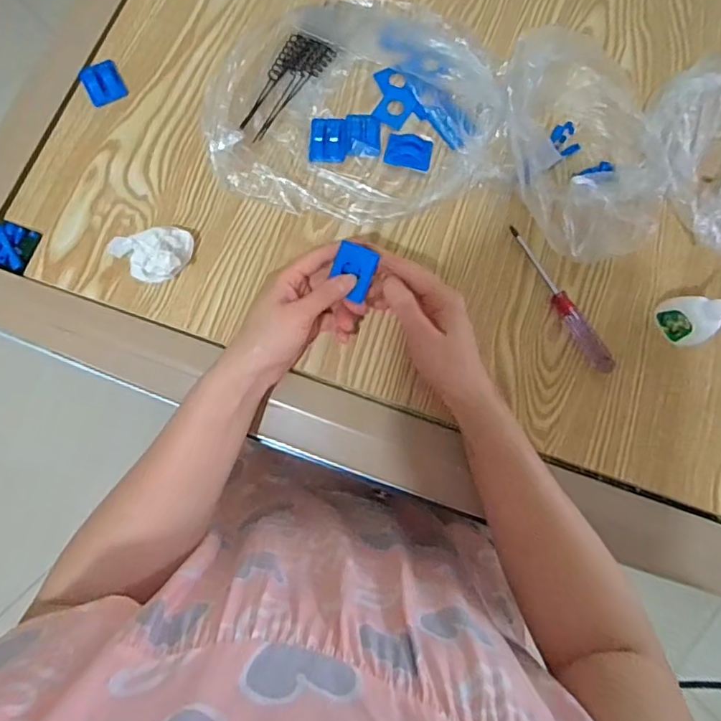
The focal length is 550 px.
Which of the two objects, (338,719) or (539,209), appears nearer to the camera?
(338,719)

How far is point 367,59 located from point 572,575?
0.485 metres

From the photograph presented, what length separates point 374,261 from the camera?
0.441 m

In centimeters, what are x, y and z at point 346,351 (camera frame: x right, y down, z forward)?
(-1.3, -1.1, 49.3)

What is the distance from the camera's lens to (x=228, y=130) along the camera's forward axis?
1.485ft

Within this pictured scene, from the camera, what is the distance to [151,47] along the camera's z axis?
0.518 meters

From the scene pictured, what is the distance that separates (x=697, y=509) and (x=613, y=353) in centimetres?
14.1

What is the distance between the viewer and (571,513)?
17.02 inches

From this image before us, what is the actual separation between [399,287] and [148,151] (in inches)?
11.27

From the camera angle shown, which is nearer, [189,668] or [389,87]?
[189,668]

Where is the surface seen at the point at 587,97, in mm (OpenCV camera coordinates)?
(225, -260, 509)

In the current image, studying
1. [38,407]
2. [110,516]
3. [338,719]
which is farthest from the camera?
[38,407]

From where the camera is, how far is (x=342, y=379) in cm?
49.2

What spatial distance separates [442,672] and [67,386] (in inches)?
46.85

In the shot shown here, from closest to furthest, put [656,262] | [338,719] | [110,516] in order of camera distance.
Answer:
[338,719], [110,516], [656,262]

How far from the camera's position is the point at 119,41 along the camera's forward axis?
51.9 cm

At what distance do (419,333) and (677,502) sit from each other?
268mm

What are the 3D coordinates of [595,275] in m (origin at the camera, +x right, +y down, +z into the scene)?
(0.219, -0.082, 0.509)

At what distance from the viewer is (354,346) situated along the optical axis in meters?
0.494

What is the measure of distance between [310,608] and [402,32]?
0.514 metres

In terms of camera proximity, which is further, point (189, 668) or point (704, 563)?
point (704, 563)

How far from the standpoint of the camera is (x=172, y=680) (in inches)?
11.75

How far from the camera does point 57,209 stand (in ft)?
1.630
